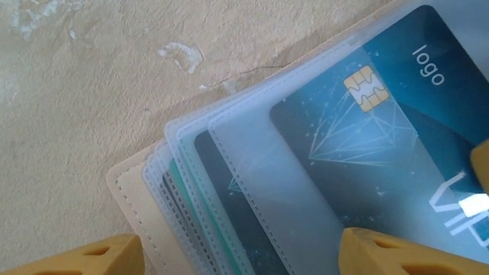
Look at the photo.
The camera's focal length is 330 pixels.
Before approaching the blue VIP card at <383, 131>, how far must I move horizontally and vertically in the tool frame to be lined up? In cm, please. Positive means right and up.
4, 3
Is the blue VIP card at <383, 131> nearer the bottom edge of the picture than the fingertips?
no
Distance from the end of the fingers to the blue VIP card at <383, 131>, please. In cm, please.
5
